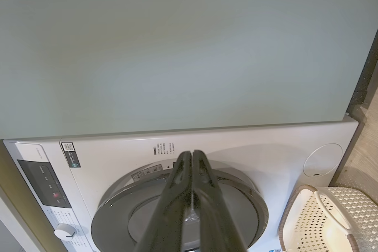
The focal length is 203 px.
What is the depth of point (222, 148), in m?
0.46
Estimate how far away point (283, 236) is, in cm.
63.1
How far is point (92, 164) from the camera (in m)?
0.44
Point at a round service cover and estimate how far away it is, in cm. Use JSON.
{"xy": [322, 160], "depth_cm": 51.6}
